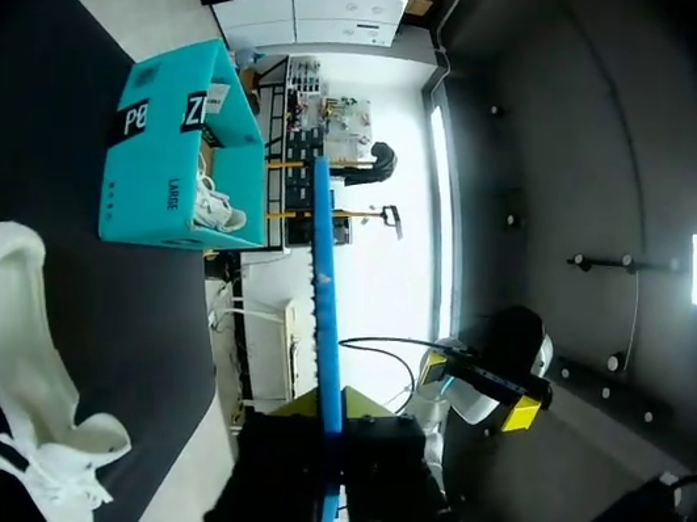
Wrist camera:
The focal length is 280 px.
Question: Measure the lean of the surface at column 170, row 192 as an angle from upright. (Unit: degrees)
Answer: 1

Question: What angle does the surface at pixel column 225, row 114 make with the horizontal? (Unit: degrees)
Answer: 89

